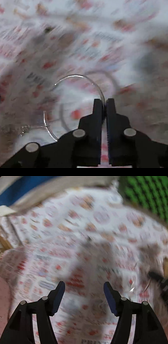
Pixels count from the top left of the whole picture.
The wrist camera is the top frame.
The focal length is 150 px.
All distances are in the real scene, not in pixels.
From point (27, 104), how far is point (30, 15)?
167mm

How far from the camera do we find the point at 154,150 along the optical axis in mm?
62

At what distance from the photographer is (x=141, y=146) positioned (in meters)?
0.07

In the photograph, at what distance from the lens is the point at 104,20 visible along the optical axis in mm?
184

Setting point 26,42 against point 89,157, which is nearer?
point 89,157

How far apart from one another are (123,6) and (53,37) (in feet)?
0.41

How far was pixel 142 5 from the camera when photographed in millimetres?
133

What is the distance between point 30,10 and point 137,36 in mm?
184

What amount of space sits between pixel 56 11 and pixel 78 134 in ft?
0.60

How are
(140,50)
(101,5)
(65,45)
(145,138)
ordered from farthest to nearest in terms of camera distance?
(65,45) > (140,50) > (101,5) > (145,138)

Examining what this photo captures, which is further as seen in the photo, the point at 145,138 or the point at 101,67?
the point at 101,67

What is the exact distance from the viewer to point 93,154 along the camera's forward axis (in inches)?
2.91

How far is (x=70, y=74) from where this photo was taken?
18.7cm

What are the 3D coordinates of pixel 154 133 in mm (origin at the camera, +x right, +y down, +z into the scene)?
(68, 51, 134)

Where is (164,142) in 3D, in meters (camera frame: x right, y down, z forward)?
(0.076, 0.060, 0.127)

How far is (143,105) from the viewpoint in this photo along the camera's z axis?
0.15 m

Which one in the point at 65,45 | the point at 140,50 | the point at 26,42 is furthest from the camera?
the point at 26,42

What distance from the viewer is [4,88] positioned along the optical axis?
202 mm

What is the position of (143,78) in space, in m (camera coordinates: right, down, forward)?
(0.067, -0.005, 0.164)

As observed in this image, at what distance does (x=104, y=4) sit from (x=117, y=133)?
13.9cm

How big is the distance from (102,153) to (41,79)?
0.378 ft

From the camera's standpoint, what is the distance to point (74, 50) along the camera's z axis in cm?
20.5

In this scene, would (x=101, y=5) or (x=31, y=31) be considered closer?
(x=101, y=5)
